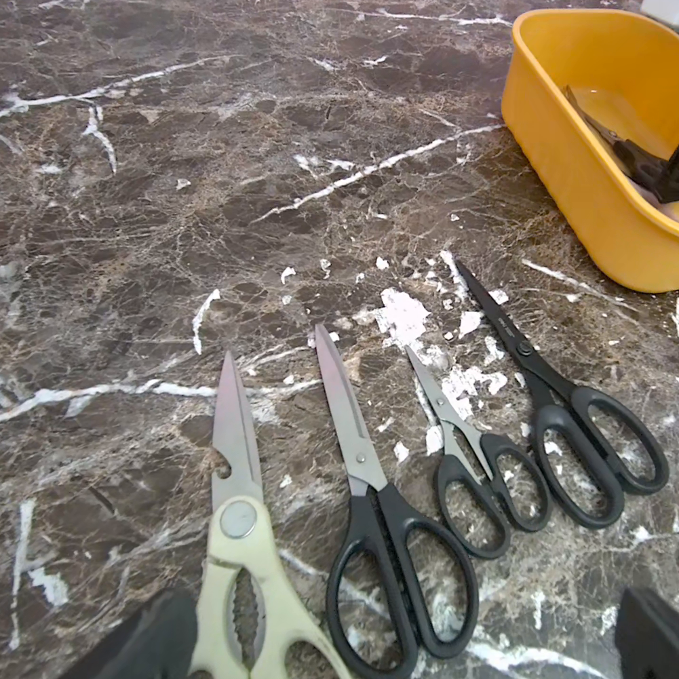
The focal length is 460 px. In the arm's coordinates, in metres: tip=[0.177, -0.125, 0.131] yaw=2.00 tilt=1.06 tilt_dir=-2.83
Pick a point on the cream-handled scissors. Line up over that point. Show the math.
Cream-handled scissors: at (233, 533)
Where the gripper would land: (353, 641)
Error right in the image ≈ -0.055 m
Error up in the image ≈ 0.037 m
Image right, in the arm's axes = (cos(yaw), sin(yaw)) = (cos(2.00), sin(2.00)) = (-0.416, 0.909)
Image up, in the arm's axes = (-sin(yaw), cos(yaw)) = (-0.909, -0.416)
Move = error right × image right + error up × image up = -0.055 × (-0.416, 0.909) + 0.037 × (-0.909, -0.416) = (-0.011, -0.065) m
Target = tip + move = (0.177, -0.125) + (-0.011, -0.065) = (0.166, -0.190) m
Length of the move = √((-0.011)² + (-0.065)²) = 0.066 m
Lined up before the move (within 0.02 m)? 0.066 ≥ 0.02, so no
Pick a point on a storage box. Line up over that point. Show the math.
Storage box: at (566, 179)
Where the gripper would land: (353, 641)
Error right in the image ≈ 0.134 m
Error up in the image ≈ 0.265 m
Image right, in the arm's axes = (cos(yaw), sin(yaw)) = (cos(2.00), sin(2.00)) = (-0.416, 0.909)
Image up, in the arm's axes = (-sin(yaw), cos(yaw)) = (-0.909, -0.416)
Move = error right × image right + error up × image up = 0.134 × (-0.416, 0.909) + 0.265 × (-0.909, -0.416) = (-0.297, 0.012) m
Target = tip + move = (0.177, -0.125) + (-0.297, 0.012) = (-0.120, -0.113) m
Length of the move = √((-0.297)² + 0.012²) = 0.297 m
Lined up before the move (within 0.02 m)? 0.297 ≥ 0.02, so no
